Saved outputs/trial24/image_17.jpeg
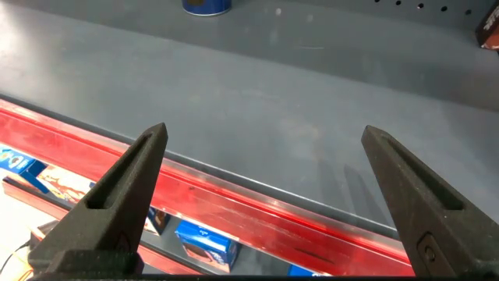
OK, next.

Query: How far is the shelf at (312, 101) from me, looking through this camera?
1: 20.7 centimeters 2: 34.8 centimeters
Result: 1: 20.7 centimeters
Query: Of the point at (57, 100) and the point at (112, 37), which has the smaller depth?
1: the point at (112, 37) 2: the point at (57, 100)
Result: 2: the point at (57, 100)
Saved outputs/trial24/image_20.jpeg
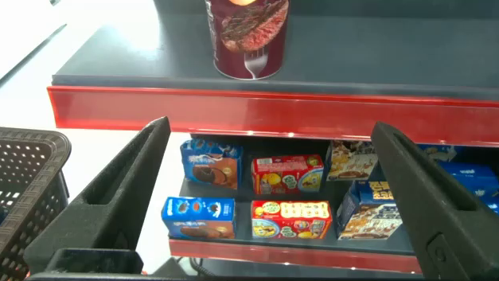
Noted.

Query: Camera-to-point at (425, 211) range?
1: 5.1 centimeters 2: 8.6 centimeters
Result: 2: 8.6 centimeters
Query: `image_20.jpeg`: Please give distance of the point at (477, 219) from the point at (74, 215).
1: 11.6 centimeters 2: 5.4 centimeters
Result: 1: 11.6 centimeters
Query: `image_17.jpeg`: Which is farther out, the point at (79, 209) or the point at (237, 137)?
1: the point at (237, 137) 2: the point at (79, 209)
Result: 1: the point at (237, 137)
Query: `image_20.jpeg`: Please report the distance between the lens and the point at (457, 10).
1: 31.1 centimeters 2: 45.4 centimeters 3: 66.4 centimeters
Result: 1: 31.1 centimeters
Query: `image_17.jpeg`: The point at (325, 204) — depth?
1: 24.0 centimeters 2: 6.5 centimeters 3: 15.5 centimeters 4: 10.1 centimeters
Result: 3: 15.5 centimeters
